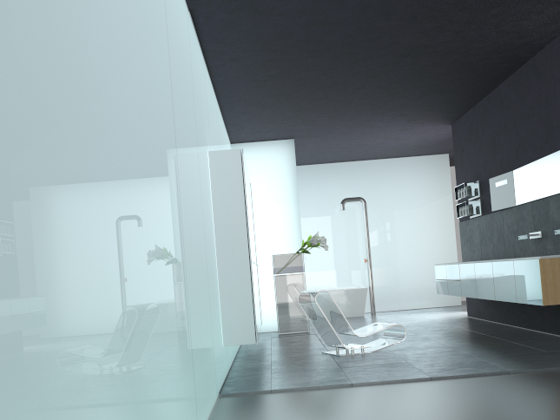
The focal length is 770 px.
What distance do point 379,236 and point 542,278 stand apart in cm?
1033

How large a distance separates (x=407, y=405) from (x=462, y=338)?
5.02m

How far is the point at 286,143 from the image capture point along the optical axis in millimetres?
15335

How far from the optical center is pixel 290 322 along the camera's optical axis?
1424 cm

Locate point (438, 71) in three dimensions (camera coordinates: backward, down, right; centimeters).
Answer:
(-1102, -194, 223)

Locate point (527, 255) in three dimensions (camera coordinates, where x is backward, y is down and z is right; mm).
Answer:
(-11307, 671, 3619)

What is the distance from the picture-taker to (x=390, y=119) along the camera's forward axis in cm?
1423

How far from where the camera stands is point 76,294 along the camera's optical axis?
2.37 m

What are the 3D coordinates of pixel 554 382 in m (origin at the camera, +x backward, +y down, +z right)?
(-6.72, 1.51, 2.41)

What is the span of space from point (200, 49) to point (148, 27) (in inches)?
173

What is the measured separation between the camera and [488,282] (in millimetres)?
10823

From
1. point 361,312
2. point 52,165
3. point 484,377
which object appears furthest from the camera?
point 361,312

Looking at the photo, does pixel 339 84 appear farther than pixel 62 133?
Yes

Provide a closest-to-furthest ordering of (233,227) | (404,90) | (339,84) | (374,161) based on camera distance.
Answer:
(233,227)
(339,84)
(404,90)
(374,161)

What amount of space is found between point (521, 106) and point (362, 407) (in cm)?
655

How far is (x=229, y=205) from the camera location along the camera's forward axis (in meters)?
8.72

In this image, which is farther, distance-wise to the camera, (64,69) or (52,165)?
(64,69)

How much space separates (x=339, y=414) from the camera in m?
5.97

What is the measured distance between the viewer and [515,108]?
11523 mm

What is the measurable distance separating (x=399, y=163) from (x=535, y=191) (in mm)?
8491

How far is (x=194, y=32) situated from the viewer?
8311 millimetres

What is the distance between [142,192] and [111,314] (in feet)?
3.64

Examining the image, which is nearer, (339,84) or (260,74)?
(260,74)
